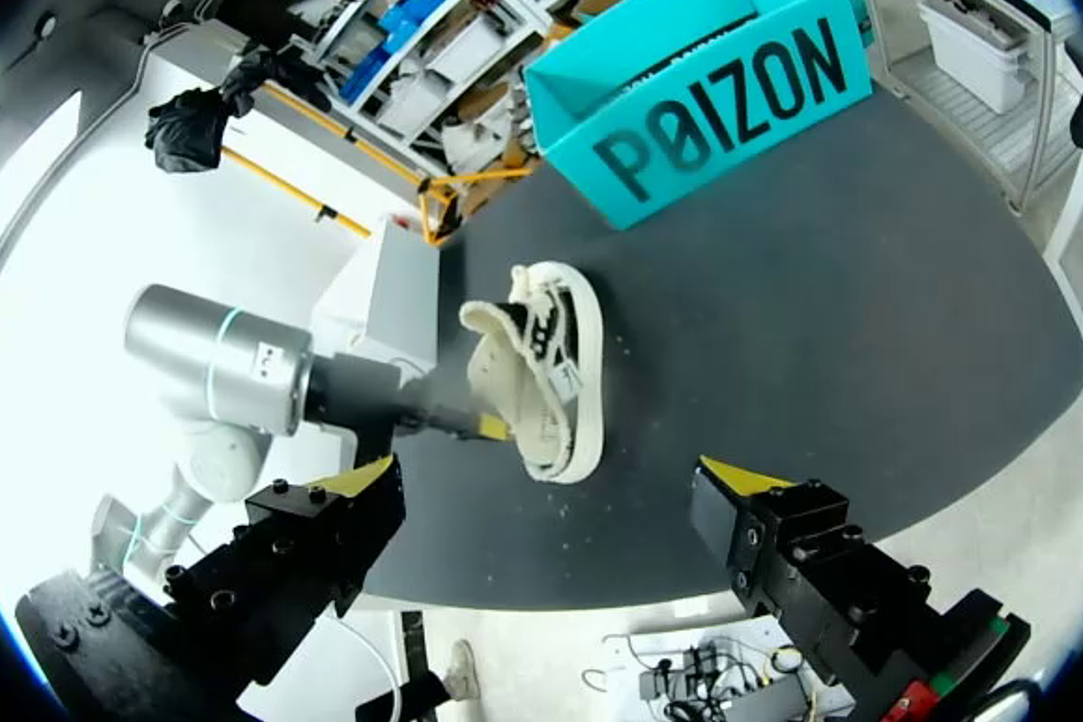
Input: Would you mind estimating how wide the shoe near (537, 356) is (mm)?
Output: 142 mm
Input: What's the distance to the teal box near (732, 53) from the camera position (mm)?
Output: 282 mm
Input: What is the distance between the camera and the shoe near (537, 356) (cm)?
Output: 36.3 cm
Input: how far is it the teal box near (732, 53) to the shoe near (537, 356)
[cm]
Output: 35.4 cm
